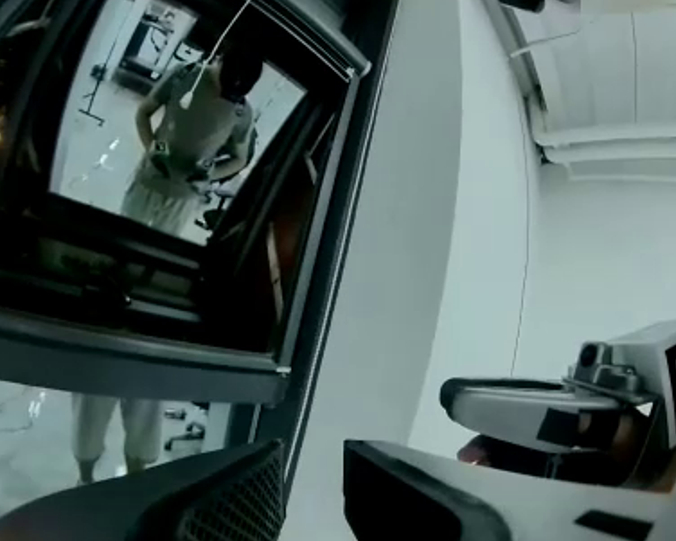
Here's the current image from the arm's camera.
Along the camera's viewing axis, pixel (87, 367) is 28.1 centimetres out.
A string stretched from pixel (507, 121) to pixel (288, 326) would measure 99.8 centimetres.
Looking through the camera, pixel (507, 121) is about 84.4 centimetres away.
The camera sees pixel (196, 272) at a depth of 100.7 centimetres.
